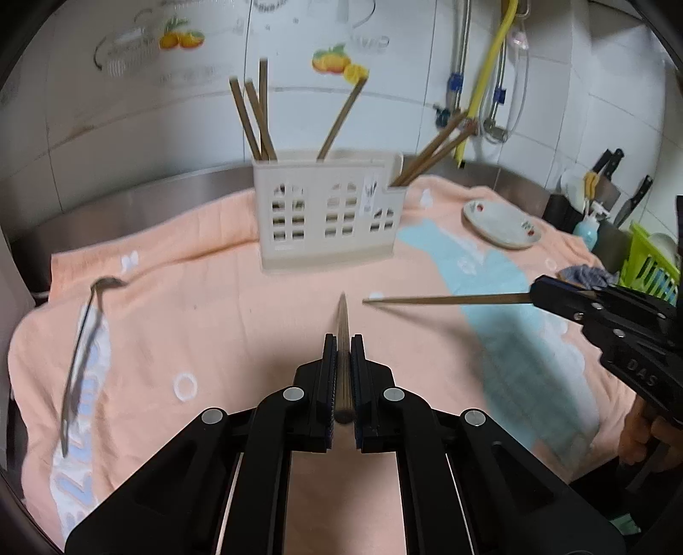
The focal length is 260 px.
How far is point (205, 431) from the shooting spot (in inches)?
2.28

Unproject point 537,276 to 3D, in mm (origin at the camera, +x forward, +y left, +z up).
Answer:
(376, -344, 0)

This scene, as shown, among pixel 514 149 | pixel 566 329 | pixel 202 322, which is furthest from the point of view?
pixel 514 149

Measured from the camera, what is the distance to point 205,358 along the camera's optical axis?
0.714 feet

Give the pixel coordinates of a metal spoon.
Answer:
[70, 384]

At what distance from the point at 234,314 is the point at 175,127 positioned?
0.892 ft

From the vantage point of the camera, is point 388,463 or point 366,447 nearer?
point 366,447

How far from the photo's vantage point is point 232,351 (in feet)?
0.750

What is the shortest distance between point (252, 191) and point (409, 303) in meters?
0.263

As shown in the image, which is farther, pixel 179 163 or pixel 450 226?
pixel 450 226

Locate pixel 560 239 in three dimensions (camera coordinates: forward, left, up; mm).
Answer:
(426, -473, 79)

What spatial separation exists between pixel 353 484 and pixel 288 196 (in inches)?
10.84

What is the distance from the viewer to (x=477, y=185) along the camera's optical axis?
0.572 metres

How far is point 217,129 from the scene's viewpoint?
298 millimetres

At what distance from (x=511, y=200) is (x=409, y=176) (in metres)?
0.481

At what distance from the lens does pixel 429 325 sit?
281mm

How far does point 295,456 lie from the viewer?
16.1 cm

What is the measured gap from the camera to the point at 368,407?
7.4 centimetres
